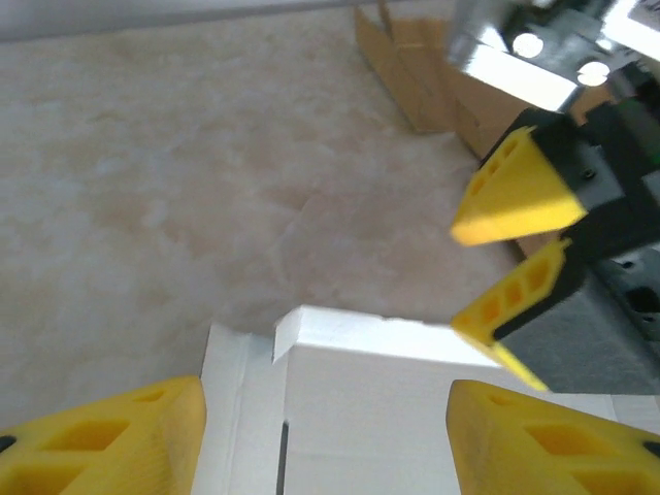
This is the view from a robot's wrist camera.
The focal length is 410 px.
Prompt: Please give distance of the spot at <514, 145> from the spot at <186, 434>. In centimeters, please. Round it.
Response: Around 18 cm, point to point.

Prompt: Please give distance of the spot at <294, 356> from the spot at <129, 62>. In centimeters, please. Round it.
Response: Around 31 cm, point to point.

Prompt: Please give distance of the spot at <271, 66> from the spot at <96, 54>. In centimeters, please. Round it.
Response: Around 16 cm, point to point.

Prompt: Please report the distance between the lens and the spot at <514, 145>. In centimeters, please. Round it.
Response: That's 19 cm.

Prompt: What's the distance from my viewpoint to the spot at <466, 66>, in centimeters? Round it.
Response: Somewhere near 11 cm.

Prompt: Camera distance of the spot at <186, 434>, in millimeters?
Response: Its depth is about 83 mm.

